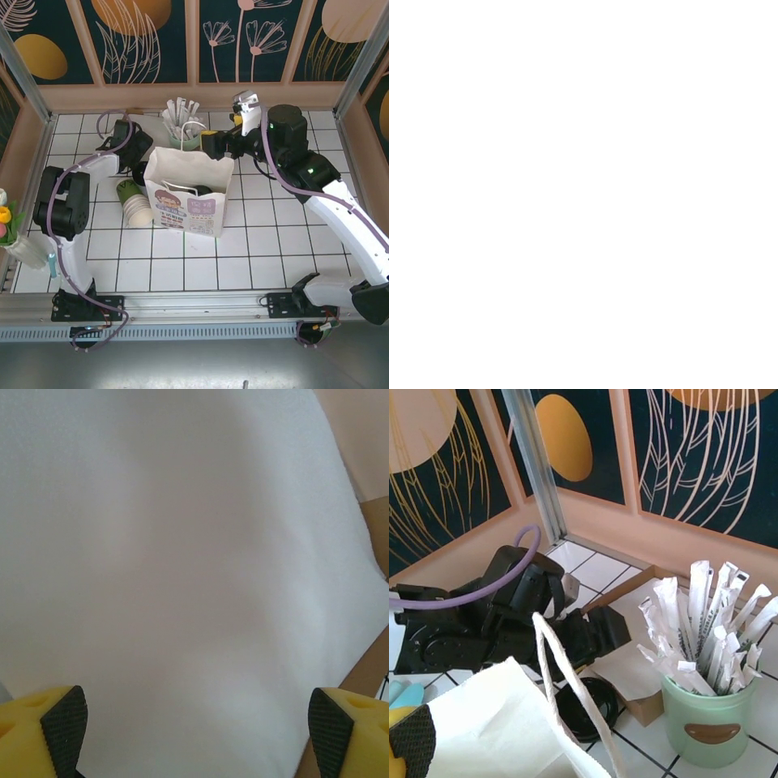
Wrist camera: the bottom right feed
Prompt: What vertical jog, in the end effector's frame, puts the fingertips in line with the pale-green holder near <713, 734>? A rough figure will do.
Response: 24 cm down

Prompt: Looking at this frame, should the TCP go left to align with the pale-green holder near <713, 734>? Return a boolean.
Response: false

